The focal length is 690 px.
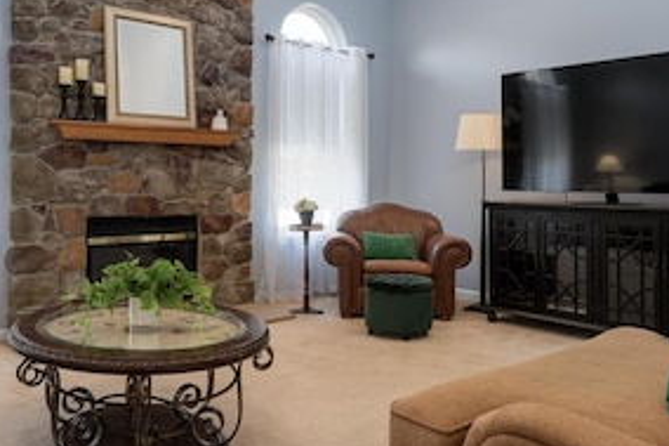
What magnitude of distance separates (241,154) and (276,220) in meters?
0.69

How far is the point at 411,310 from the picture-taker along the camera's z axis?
467 centimetres

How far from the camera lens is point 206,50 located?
17.8ft

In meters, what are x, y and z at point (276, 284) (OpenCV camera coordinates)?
(-0.52, 0.55, 6.03)

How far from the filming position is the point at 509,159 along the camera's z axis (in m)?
5.42

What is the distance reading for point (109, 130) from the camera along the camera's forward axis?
15.5 feet

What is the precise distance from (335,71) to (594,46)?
2208 millimetres

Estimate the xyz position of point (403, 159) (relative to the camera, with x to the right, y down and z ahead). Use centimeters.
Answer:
(66, -60, 675)

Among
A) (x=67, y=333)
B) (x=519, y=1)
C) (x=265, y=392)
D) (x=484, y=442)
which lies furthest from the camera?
(x=519, y=1)

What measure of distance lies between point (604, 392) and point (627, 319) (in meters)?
2.85

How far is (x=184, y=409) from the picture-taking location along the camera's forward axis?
2.90 metres

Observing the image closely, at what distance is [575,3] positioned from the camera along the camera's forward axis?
212 inches

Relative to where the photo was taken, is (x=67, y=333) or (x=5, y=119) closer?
(x=67, y=333)

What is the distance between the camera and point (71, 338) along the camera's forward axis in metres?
2.48

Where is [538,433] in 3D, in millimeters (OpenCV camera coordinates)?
(446, 464, 1513)

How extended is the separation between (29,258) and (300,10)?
10.5 feet

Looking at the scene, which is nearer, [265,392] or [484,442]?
[484,442]

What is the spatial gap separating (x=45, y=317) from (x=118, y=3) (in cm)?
285

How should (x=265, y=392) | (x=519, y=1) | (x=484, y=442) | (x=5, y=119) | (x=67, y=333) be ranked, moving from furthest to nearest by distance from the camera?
(x=519, y=1), (x=5, y=119), (x=265, y=392), (x=67, y=333), (x=484, y=442)

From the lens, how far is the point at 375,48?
6.77 metres

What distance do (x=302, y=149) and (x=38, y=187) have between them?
2.34 metres

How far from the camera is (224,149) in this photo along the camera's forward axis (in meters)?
5.52
